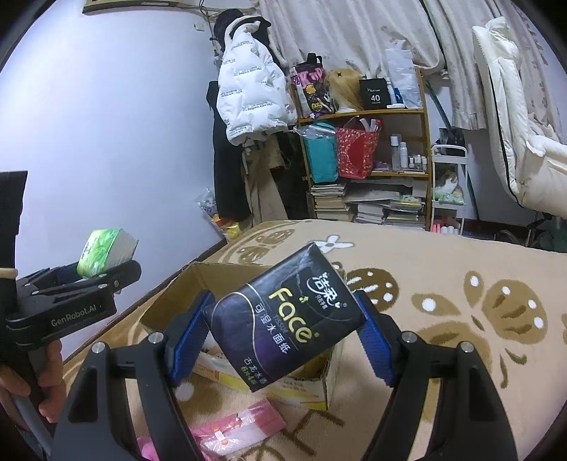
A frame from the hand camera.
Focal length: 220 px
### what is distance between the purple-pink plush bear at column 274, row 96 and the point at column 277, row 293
There isn't a purple-pink plush bear in this view.

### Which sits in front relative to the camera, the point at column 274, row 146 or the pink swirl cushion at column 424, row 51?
No pink swirl cushion in view, so I can't say.

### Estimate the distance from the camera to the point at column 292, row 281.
The depth is 0.095 m.

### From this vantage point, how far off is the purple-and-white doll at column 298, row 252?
I can't spot any purple-and-white doll.

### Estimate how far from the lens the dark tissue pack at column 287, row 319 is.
The dark tissue pack at column 287, row 319 sits about 0.089 m away.

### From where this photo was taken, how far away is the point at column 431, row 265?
Around 0.368 m.

